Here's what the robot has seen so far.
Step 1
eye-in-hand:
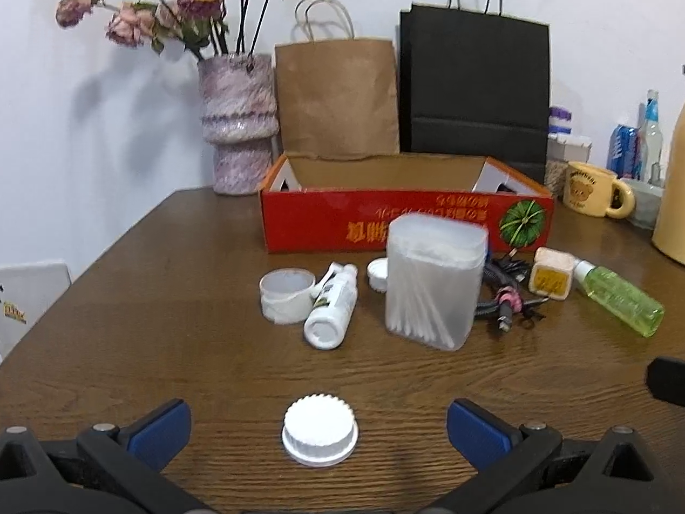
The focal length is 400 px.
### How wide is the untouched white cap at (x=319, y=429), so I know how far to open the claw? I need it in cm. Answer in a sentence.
I'd estimate 4.0 cm.

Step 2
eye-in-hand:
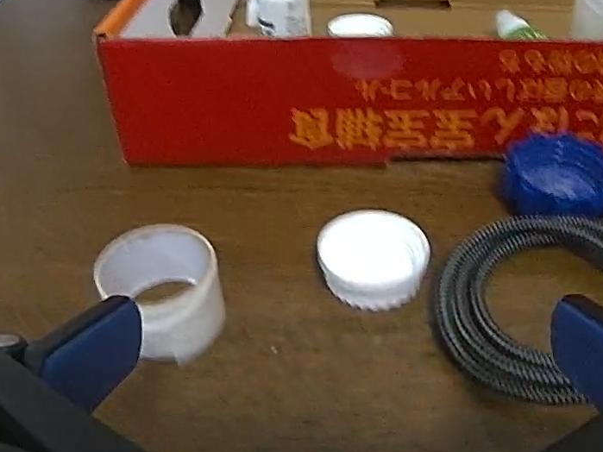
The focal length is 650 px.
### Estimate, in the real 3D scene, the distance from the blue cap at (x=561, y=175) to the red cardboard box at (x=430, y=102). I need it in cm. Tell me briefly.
Roughly 6.9 cm.

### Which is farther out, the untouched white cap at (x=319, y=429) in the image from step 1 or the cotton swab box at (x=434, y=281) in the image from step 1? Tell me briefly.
The cotton swab box, I'd say.

